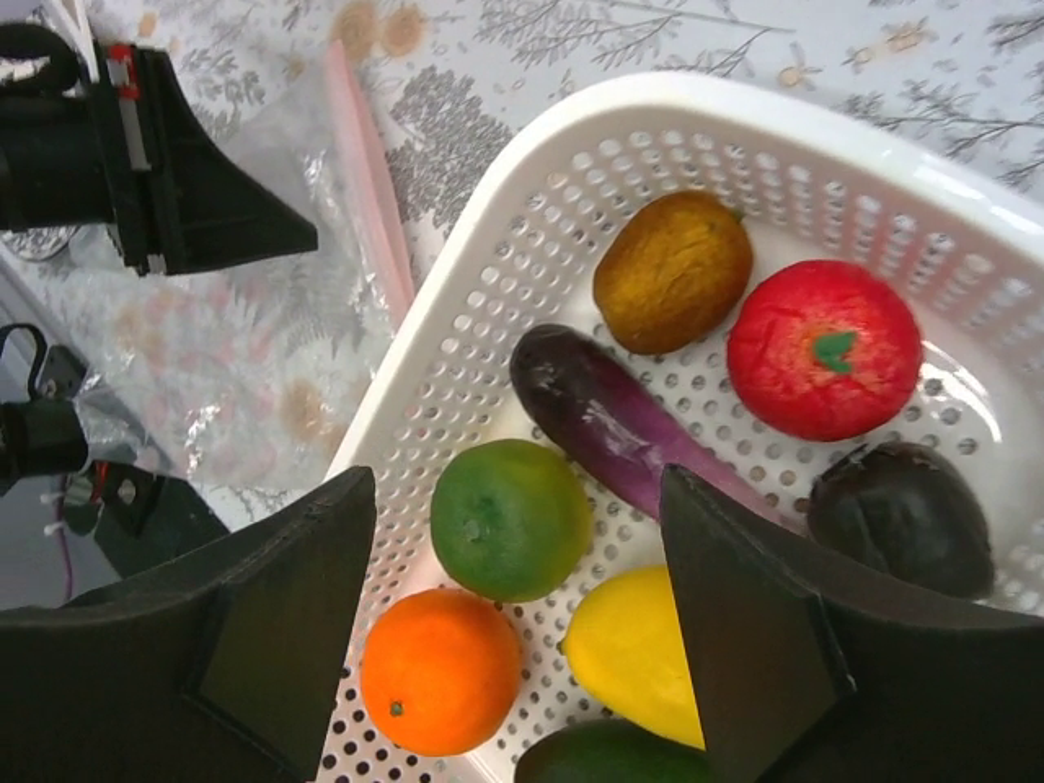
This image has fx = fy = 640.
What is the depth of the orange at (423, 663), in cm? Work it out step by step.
Actual size ≈ 7.2 cm
Edge pixels: (368, 636), (510, 707)
Apparent size = √((510 - 368)² + (707 - 636)²) = 159 px
Distance from the camera = focal length × actual size / apparent size = 640 × 7.2 / 159 = 29.0 cm
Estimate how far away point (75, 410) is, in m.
0.516
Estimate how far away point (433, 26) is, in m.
0.360
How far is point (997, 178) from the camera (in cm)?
23.2
